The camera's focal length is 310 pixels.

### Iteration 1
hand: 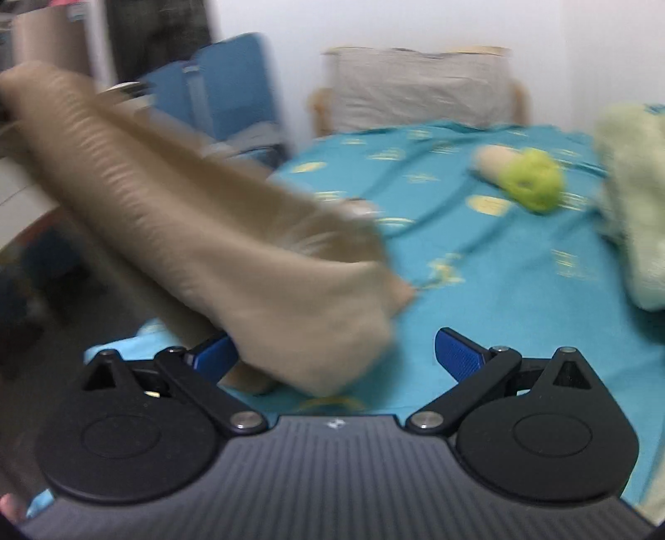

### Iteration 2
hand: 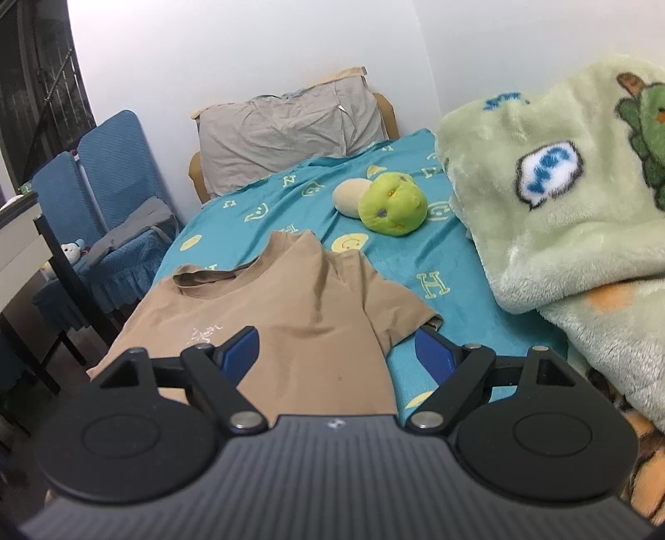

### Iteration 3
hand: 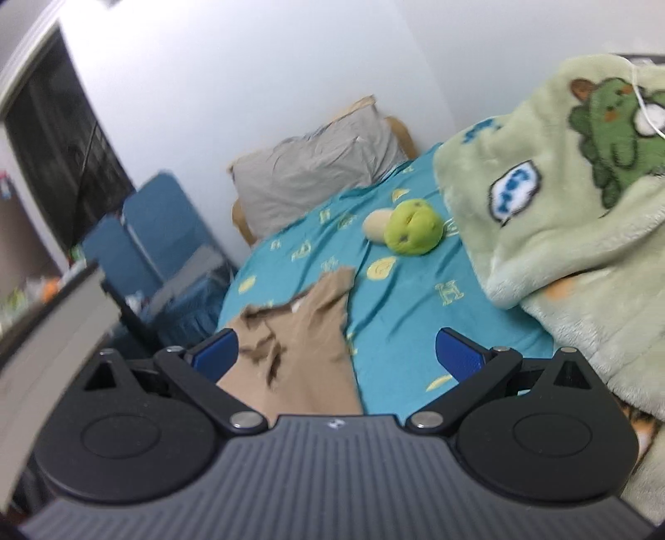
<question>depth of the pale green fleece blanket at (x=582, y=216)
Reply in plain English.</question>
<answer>It's roughly 218 mm from the lens.</answer>
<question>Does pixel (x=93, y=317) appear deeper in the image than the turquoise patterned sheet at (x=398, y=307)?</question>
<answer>yes</answer>
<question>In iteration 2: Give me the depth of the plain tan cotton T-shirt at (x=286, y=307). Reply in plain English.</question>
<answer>Maybe 379 mm.</answer>
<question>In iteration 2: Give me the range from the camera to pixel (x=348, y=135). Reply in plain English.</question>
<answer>It's roughly 1008 mm from the lens.</answer>
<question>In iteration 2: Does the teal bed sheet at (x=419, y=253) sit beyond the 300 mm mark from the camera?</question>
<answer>yes</answer>
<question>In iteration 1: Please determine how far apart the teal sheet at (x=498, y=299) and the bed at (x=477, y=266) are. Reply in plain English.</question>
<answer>Around 59 mm.</answer>
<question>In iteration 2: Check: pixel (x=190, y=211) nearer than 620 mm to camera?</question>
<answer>no</answer>
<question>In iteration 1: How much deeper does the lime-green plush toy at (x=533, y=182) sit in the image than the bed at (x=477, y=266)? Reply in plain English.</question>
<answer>Approximately 86 mm.</answer>
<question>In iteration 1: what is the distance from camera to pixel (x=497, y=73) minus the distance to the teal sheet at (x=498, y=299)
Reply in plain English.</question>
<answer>554 mm behind.</answer>
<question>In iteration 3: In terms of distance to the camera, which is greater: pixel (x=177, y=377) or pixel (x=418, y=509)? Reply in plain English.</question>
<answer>Looks like pixel (x=177, y=377).</answer>
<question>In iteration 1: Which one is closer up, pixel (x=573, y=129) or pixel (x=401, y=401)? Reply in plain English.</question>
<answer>That's pixel (x=401, y=401).</answer>
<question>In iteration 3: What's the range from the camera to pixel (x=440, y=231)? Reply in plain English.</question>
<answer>609 mm or so.</answer>
